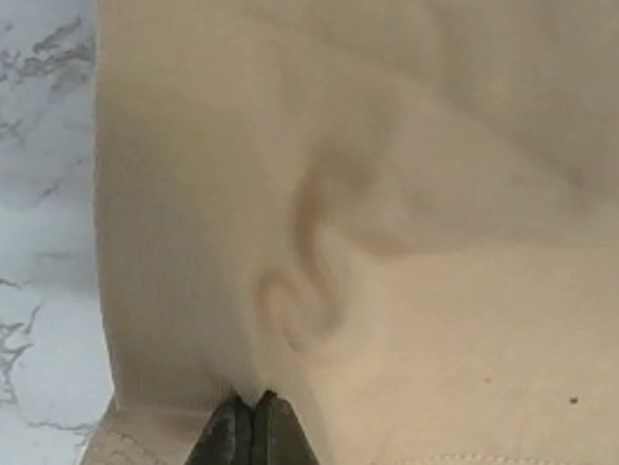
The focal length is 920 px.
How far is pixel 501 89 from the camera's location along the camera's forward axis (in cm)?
16.8

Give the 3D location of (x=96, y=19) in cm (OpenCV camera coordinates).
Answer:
(-3.8, -3.8, 16.3)

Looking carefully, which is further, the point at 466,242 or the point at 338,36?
the point at 466,242

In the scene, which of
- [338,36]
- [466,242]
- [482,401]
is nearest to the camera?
[338,36]

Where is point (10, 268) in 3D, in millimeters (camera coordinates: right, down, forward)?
(-67, 8, 200)

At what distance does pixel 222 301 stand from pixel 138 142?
34 mm

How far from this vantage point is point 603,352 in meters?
0.200

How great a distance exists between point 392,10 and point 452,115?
0.074ft

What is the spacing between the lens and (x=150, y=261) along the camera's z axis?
7.01 inches

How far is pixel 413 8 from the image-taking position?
0.161 m

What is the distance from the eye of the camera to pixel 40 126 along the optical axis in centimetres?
17.9

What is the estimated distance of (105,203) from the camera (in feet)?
0.585

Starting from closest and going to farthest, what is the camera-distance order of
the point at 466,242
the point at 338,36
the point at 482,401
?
the point at 338,36 → the point at 466,242 → the point at 482,401

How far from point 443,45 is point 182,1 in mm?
46

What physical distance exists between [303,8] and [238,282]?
53 millimetres

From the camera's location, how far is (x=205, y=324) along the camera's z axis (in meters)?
0.177

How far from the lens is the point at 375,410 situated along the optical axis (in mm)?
212

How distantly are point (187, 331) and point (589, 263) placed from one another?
0.271 ft

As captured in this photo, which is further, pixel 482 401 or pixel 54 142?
pixel 482 401

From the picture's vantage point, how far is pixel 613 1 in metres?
0.159

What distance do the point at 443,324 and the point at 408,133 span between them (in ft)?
0.156

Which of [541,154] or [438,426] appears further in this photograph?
[438,426]

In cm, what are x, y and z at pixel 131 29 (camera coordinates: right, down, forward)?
(-3.2, -3.6, 16.4)
